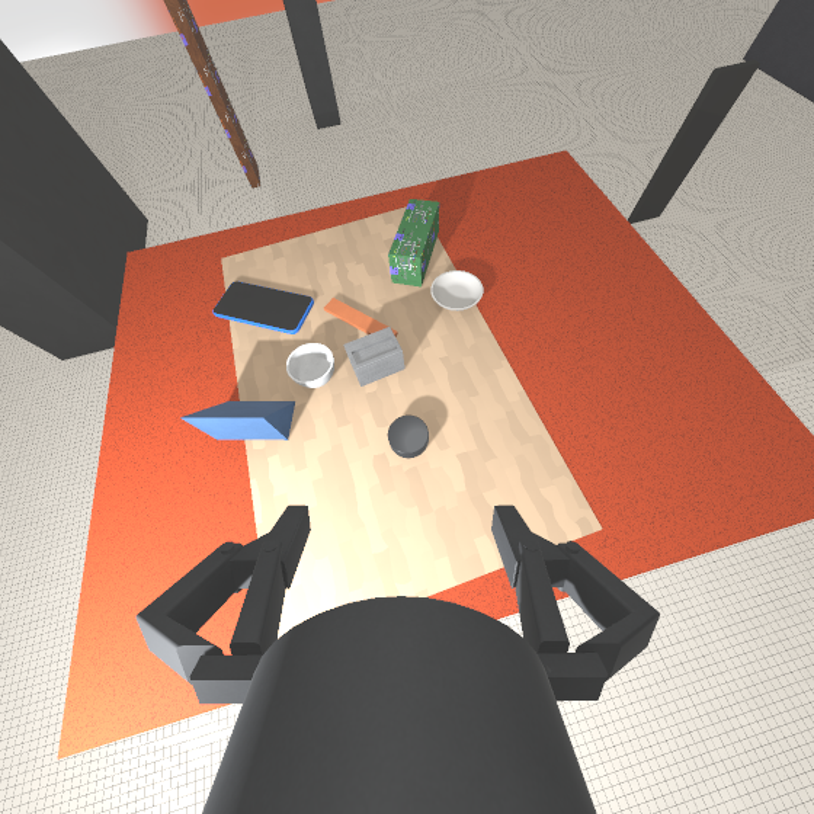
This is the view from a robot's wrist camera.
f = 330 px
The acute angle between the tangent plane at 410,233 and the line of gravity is 90 deg.
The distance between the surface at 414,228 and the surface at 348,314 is 171mm.
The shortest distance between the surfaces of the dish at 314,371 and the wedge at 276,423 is 24mm.
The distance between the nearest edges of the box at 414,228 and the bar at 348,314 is 81mm.
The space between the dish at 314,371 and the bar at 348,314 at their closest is 66mm.
